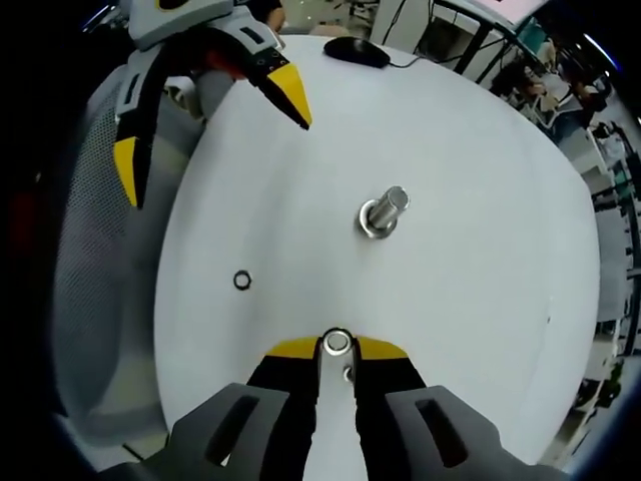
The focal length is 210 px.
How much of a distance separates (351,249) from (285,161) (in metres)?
0.112

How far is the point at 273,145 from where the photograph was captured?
210 millimetres

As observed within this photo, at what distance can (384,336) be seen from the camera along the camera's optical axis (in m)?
0.184

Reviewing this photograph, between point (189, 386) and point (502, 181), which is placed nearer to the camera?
point (189, 386)

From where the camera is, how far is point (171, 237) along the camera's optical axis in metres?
0.187

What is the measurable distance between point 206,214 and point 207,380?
0.577ft

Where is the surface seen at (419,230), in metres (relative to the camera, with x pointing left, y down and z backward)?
(-0.093, -0.015, -0.203)

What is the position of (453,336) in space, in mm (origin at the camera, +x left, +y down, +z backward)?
(-136, 98, -186)

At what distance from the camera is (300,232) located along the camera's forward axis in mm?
195

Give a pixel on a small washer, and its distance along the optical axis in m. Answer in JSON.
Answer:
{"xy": [338, 344], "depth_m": 0.124}

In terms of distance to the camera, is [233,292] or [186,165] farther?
[186,165]

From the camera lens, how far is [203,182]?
0.653ft

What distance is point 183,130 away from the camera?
0.629ft

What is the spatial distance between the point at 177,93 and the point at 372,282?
3.701 ft

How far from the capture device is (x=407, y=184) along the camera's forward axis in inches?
8.28

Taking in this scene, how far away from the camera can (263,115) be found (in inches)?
8.55

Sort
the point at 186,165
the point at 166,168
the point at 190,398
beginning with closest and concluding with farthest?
the point at 190,398
the point at 166,168
the point at 186,165

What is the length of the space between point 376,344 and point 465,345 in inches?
6.75
